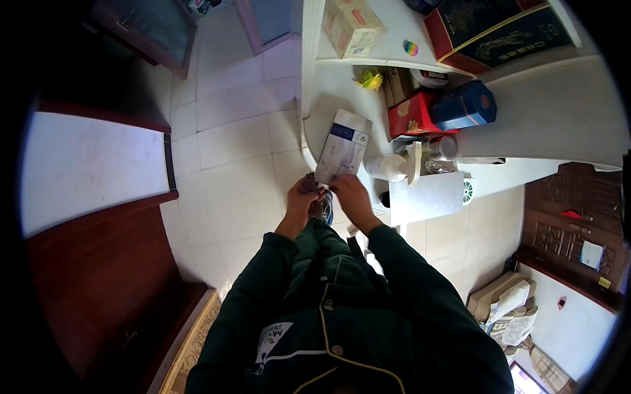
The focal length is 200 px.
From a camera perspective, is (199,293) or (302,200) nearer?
(302,200)

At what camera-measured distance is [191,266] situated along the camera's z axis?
133.2 centimetres

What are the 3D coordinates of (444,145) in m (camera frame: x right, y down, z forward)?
(0.297, -0.146, 0.451)

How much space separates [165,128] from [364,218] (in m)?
1.698

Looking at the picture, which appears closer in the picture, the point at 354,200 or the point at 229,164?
the point at 354,200

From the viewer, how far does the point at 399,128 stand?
1.740ft

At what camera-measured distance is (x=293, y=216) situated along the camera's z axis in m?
0.430

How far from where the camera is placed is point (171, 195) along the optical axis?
4.008 feet

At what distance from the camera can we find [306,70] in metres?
0.514

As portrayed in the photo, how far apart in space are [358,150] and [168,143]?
59.32 inches

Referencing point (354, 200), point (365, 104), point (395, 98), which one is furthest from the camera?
point (365, 104)

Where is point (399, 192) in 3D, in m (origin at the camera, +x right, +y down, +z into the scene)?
(0.190, -0.023, 0.539)

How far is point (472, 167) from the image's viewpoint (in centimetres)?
67.5

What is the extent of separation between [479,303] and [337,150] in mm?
2719

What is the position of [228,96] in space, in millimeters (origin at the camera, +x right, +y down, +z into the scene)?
(-772, -798, 1244)

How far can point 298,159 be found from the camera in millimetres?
1397

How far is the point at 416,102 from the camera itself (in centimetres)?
41.0

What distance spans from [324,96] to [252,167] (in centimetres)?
100.1

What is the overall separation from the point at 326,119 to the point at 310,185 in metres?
0.219

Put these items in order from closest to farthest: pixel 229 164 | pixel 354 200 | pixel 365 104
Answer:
pixel 354 200, pixel 365 104, pixel 229 164

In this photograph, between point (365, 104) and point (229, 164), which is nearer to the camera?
point (365, 104)

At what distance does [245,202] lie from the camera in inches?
55.83

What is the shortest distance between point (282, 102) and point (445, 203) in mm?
1273
